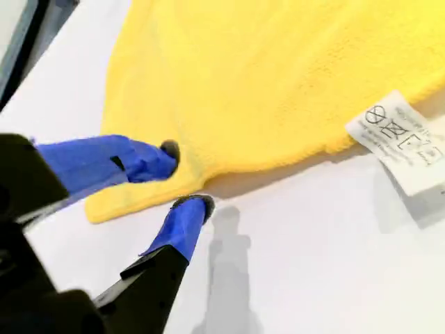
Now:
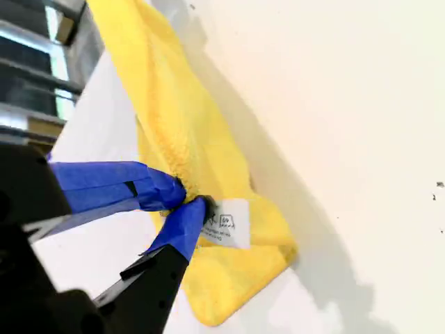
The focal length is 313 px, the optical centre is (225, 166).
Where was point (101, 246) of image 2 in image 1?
[53, 102]
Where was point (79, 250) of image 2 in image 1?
[36, 103]
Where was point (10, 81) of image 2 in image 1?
out of view
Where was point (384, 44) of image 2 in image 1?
out of view
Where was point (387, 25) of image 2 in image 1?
out of view
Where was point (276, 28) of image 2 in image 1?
out of view
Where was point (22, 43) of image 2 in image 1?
out of view
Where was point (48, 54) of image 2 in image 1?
out of view
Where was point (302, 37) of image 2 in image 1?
out of view
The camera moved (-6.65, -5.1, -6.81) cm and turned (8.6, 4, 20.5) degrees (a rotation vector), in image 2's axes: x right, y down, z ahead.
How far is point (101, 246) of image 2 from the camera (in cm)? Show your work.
In image 1: (53, 102)
Lens distortion: small
With the camera's turn undone = (53, 102) rotated by (-8.6, -4, -20.5) degrees = (21, 217)
Disparity in x = 21 - 101 = -80 px
Pixels from centre = 21 - 225 = -204 px
Depth = (focal length * move right - pixels from centre * move ahead) / disparity = (313 * (-6.65) - (-204) * (-6.81)) / (-80) = (-2081.45 - 1389.24) / (-80) = -3470.69 / (-80) = 43.4 cm
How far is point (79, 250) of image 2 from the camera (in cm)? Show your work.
In image 1: (36, 103)
Lens distortion: small
With the camera's turn undone = (36, 103) rotated by (-8.6, -4, -20.5) degrees = (3, 225)
Disparity in x = 3 - 79 = -76 px
Pixels from centre = 3 - 225 = -222 px
Depth = (focal length * move right - pixels from centre * move ahead) / disparity = (313 * (-6.65) - (-222) * (-6.81)) / (-76) = (-2081.45 - 1511.82) / (-76) = -3593.27 / (-76) = 47.3 cm
